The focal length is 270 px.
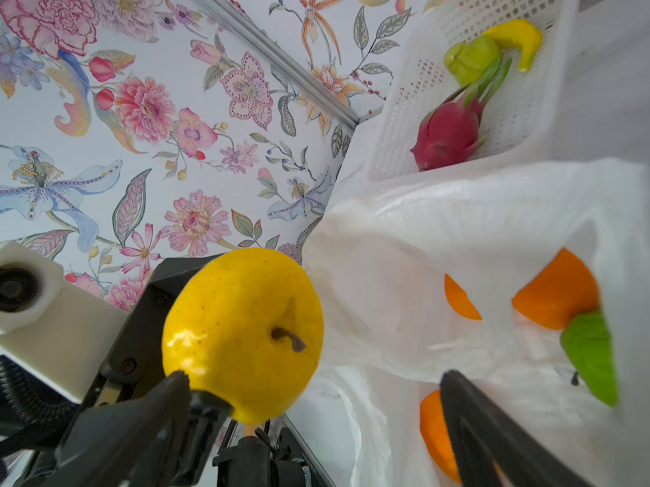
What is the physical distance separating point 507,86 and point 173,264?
0.518m

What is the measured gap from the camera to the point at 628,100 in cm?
30.8

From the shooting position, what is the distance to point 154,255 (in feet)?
1.962

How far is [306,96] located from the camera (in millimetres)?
777

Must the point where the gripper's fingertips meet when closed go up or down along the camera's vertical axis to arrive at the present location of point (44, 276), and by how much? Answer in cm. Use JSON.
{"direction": "up", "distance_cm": 3.0}

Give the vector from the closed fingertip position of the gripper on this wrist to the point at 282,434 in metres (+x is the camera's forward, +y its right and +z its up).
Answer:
(0.443, -0.079, -0.298)

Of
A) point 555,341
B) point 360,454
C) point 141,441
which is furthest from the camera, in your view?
point 555,341

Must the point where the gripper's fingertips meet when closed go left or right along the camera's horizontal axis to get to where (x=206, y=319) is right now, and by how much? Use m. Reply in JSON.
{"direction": "left", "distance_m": 0.042}

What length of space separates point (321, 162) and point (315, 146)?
0.045 m

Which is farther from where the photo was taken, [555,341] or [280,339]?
[555,341]

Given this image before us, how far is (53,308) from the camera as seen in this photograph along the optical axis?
0.142 m

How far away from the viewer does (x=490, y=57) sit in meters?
0.428

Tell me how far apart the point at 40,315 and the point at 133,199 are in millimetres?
525

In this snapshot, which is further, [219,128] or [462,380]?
[219,128]

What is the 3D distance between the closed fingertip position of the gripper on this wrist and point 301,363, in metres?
0.031

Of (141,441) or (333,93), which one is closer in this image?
(141,441)

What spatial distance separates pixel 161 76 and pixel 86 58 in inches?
5.19

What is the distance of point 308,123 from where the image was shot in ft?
2.583

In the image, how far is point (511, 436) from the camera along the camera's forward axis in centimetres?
6.8

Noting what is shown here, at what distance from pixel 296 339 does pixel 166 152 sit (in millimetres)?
635

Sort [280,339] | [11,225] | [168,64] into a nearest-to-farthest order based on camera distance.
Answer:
[280,339] → [11,225] → [168,64]

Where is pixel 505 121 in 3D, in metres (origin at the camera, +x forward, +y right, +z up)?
(0.409, 0.264, 0.170)

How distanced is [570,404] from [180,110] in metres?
0.777

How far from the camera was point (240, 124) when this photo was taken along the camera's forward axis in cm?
68.2

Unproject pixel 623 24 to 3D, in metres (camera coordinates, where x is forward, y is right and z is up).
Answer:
(0.339, 0.362, 0.249)

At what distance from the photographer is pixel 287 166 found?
759 mm

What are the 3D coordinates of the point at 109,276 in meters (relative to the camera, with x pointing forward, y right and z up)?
(0.555, -0.455, -0.065)
